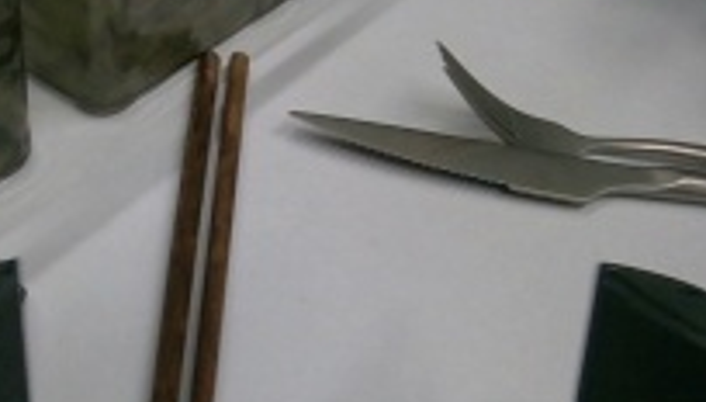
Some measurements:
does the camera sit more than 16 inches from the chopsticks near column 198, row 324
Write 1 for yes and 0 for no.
0
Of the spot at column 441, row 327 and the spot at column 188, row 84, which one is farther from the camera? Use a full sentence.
Given the spot at column 188, row 84 and the spot at column 441, row 327, the farther one from the lens is the spot at column 188, row 84.
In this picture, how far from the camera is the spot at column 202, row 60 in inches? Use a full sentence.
In this image, the depth of the spot at column 202, row 60 is roughly 10.1 inches.
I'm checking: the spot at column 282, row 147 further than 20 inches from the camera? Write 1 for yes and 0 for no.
0
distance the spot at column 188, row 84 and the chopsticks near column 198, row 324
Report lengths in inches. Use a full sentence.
The chopsticks near column 198, row 324 lies at a distance from the spot at column 188, row 84 of about 3.9 inches.
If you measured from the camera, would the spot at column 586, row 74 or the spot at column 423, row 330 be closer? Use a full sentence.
Measured from the camera, the closer of the spot at column 586, row 74 and the spot at column 423, row 330 is the spot at column 423, row 330.
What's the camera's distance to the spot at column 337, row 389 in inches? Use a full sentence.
The distance between the lens and the spot at column 337, row 389 is 7.2 inches.
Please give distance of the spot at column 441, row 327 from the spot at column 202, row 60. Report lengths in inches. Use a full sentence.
A straight line from the spot at column 441, row 327 to the spot at column 202, row 60 would be 4.8 inches long.
